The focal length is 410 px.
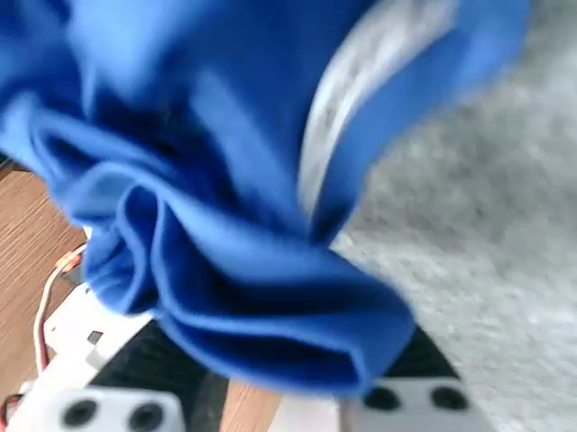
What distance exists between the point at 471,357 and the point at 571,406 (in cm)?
4.3

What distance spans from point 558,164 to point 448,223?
0.034 m

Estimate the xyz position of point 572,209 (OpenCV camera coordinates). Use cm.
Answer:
(6.7, 0.0, 9.5)

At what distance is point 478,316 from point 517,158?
72 mm

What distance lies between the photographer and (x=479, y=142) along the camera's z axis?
9.3 centimetres

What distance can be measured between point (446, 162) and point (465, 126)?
1.2cm

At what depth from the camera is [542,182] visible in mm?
93

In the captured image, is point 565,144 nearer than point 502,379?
Yes

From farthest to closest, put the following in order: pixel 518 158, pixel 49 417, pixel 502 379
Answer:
pixel 502 379 > pixel 518 158 > pixel 49 417

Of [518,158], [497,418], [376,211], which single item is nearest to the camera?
[518,158]

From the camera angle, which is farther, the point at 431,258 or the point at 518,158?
the point at 431,258

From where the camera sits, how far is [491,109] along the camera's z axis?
86mm

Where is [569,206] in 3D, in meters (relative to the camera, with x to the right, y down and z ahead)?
(0.066, -0.001, 0.094)

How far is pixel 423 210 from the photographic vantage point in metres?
0.116

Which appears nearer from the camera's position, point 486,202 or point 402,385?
point 402,385

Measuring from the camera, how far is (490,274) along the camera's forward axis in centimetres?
12.4

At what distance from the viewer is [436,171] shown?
104mm

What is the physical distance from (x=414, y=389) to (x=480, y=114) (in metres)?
0.058

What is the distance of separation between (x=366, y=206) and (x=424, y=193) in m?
0.020

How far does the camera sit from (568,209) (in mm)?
95

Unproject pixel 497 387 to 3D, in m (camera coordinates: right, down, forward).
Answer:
(0.091, 0.075, 0.175)

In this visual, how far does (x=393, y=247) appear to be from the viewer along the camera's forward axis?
0.135 m

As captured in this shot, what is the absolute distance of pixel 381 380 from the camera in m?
0.080
